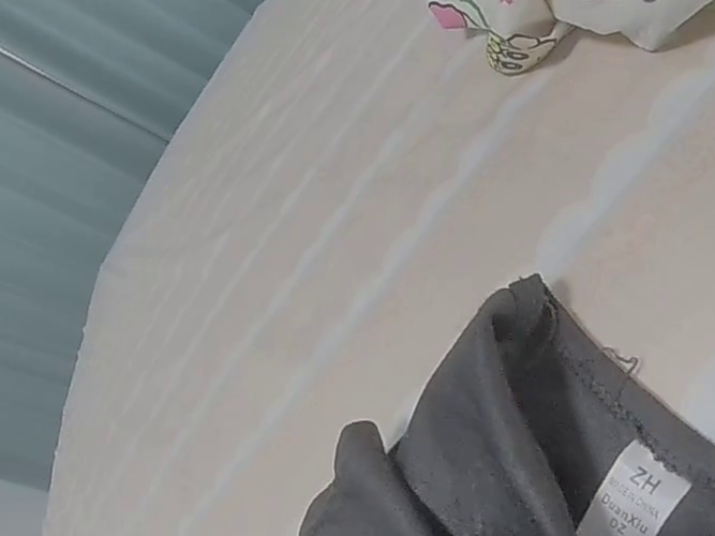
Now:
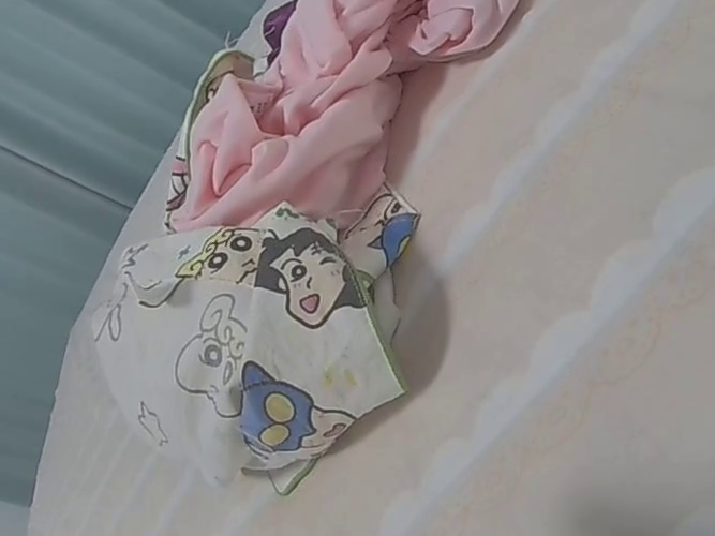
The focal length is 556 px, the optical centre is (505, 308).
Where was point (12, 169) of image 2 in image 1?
[39, 97]
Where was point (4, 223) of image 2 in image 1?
[27, 159]
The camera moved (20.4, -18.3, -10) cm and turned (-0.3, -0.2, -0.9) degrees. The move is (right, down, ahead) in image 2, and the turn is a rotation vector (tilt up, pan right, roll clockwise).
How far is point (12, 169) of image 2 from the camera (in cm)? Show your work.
Same point in image 1: (39, 97)
Lens distortion: too large to triangulate
Depth by eye ≈ 125.5 cm
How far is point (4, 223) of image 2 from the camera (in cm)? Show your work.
Same point in image 1: (27, 159)
Lens distortion: too large to triangulate
Depth by eye ≈ 132.8 cm
